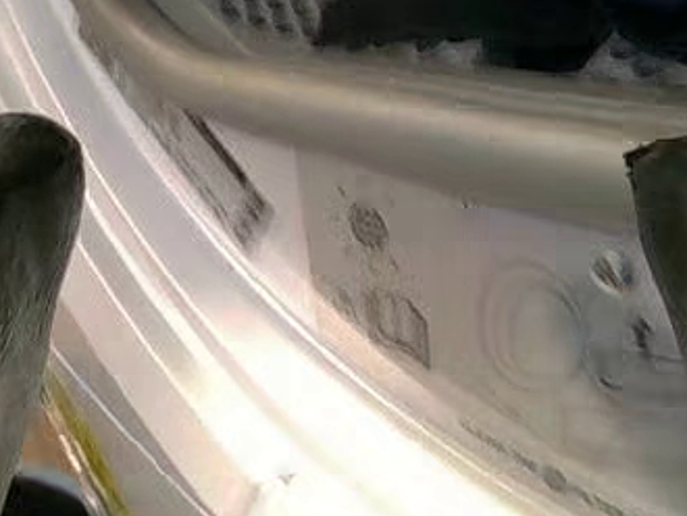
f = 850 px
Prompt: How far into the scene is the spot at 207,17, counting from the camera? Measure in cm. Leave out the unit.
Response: 21.8

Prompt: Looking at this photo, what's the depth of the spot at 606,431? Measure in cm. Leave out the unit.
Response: 17.0

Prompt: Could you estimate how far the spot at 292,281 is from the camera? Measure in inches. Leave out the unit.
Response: 8.7

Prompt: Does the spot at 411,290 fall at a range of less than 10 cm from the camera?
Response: No

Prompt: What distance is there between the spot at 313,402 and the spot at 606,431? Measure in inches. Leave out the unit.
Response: 3.3

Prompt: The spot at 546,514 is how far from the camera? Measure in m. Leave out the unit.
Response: 0.194

